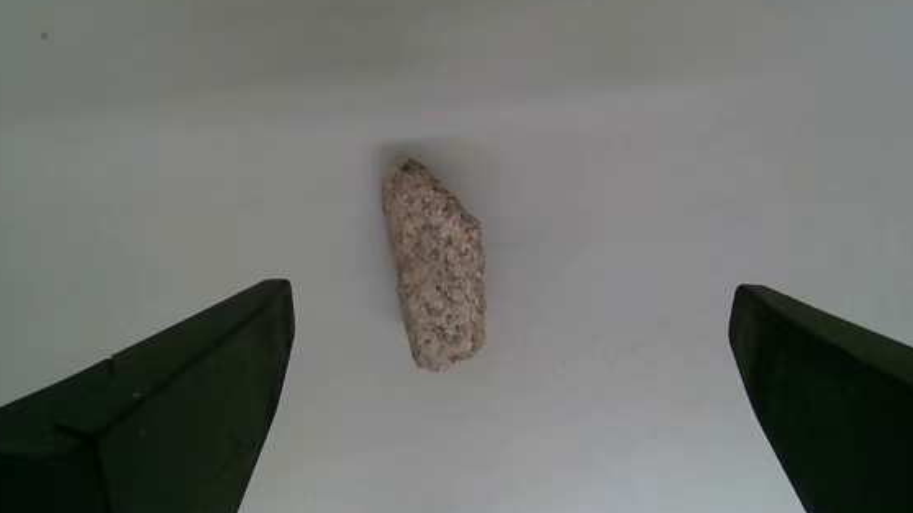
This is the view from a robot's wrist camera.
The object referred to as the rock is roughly 2.6 in long.
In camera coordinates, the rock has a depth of 8.2 in.
